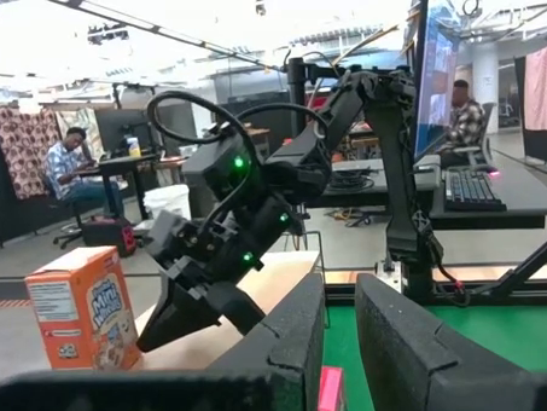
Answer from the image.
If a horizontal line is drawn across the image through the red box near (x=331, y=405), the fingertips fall above it.
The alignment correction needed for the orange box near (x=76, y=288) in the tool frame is 20.1 cm to the left and 10.8 cm down.
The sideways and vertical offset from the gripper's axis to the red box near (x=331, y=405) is 1.3 cm to the right and 21.3 cm down.
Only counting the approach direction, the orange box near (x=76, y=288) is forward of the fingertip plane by 18.9 cm.
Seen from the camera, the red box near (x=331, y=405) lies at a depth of 34.2 cm.
